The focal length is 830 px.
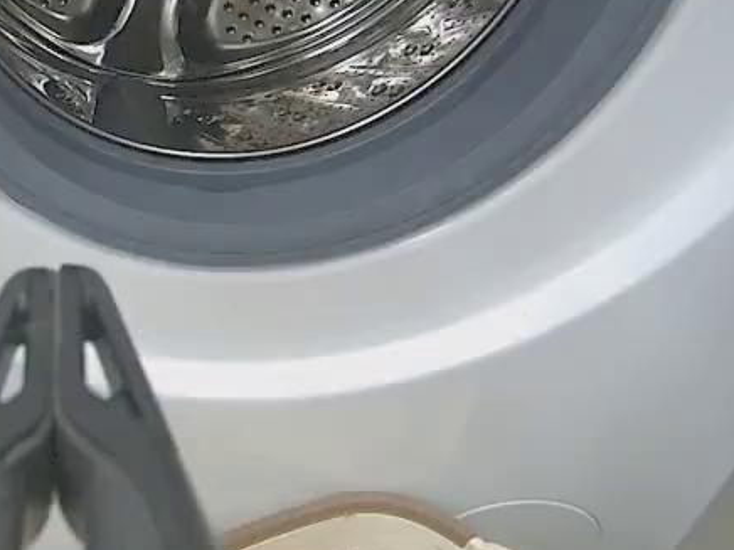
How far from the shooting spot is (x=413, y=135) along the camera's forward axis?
456mm

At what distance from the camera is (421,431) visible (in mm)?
509

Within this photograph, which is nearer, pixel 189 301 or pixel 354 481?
pixel 189 301

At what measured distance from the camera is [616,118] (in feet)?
1.380

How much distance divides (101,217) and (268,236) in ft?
0.281

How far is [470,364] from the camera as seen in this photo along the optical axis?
1.570ft

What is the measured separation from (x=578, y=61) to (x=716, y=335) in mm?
177

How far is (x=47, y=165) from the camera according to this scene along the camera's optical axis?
0.376m

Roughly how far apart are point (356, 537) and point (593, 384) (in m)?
0.169

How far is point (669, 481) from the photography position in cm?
57.8

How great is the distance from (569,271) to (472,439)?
0.386 feet

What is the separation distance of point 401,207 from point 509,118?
0.062 m

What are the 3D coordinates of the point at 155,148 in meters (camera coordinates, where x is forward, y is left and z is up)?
(0.479, 0.122, 0.075)

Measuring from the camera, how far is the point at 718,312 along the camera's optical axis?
0.482 m

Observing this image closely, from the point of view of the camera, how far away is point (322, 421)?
19.31 inches

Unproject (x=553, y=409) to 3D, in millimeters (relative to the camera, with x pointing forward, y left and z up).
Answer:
(514, -97, -74)

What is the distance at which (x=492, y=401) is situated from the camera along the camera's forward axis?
50.0 centimetres

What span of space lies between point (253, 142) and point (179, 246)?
0.110 metres

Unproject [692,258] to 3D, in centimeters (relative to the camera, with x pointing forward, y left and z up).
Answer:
(45.4, -14.6, 0.9)
